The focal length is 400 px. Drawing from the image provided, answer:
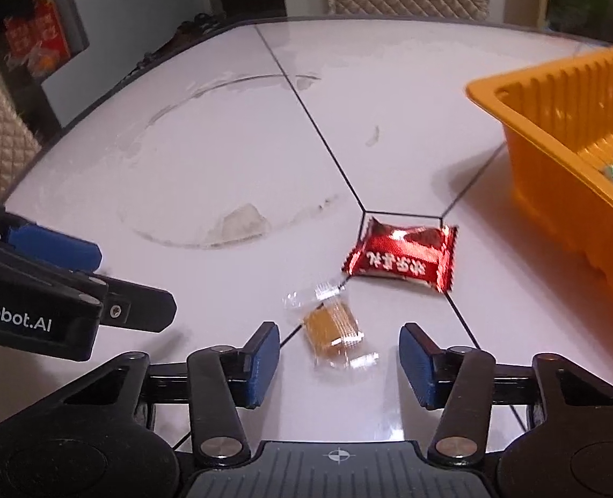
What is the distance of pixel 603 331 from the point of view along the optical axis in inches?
6.07

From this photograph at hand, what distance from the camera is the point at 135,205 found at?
26.4cm

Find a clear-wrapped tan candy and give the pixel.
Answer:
(331, 330)

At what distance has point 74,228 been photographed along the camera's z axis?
0.260 metres

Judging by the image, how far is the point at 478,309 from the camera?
177 millimetres

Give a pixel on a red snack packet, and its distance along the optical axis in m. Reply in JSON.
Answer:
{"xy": [401, 259], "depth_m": 0.186}

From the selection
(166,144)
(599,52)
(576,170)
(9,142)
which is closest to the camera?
(576,170)

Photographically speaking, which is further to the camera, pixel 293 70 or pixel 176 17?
pixel 176 17

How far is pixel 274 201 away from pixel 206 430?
19.1 centimetres

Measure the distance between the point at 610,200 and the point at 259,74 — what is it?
32.8 centimetres

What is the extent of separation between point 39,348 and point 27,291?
0.64 inches

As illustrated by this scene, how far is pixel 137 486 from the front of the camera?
4.7cm

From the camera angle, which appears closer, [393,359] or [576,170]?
[576,170]

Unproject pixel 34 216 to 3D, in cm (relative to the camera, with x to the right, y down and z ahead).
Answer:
(-23.1, -2.5, 28.2)

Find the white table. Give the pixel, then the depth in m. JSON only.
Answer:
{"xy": [243, 165], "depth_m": 0.273}

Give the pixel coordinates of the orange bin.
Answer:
(554, 165)

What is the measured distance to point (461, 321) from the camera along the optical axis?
175 millimetres

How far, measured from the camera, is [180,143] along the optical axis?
30.4cm

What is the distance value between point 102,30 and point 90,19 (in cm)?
11.0

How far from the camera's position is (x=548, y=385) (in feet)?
0.227

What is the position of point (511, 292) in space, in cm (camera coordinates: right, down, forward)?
(10.0, 2.2, 17.9)
